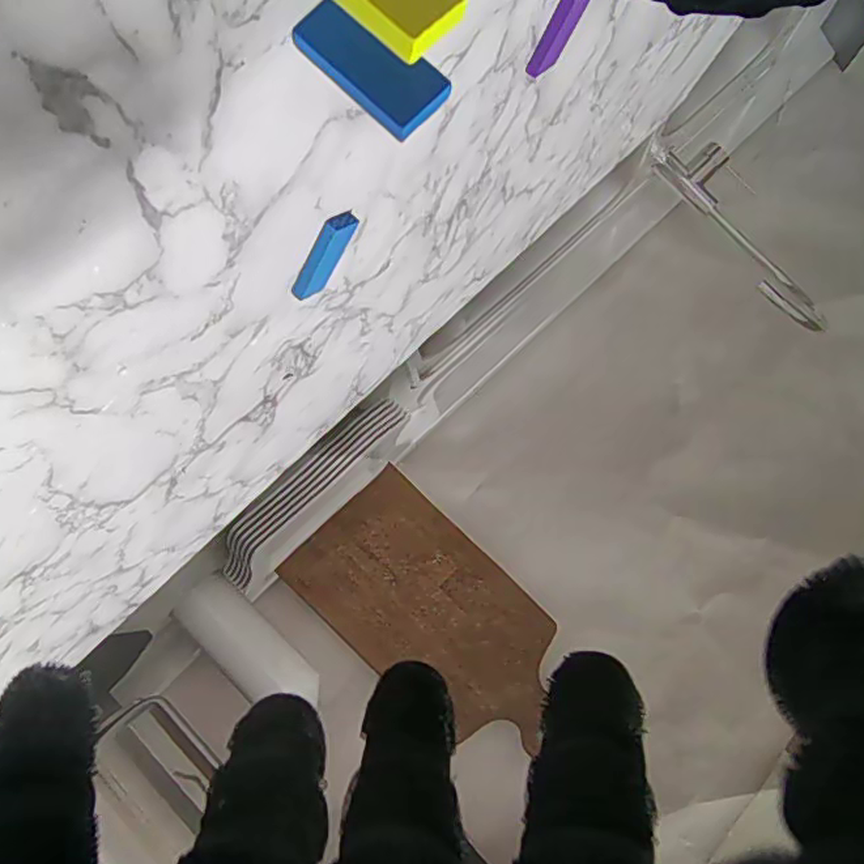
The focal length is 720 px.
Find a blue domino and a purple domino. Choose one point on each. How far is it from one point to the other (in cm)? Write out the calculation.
Blue domino: at (339, 226), depth ≈ 31.6 cm
Purple domino: at (548, 50), depth ≈ 34.5 cm
Difference across the image ≈ 13.9 cm
Depth difference = 34.5 - 31.6 = 2.9 cm
Total distance = sqrt(difference across the image^2 + depth difference^2) = sqrt(13.9^2 + 2.9^2) = 14.2 cm
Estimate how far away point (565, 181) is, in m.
0.629
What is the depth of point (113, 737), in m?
0.706
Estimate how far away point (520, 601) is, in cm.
76.8
